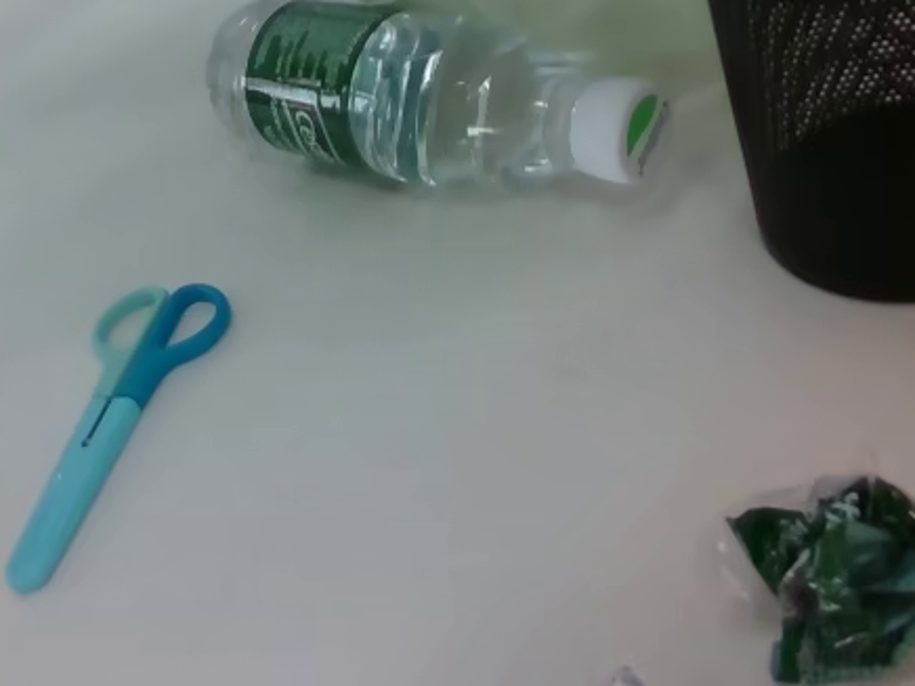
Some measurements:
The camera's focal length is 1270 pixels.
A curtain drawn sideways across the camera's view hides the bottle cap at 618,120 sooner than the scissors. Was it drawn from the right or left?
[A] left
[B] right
B
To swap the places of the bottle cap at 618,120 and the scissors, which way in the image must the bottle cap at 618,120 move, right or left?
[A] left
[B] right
A
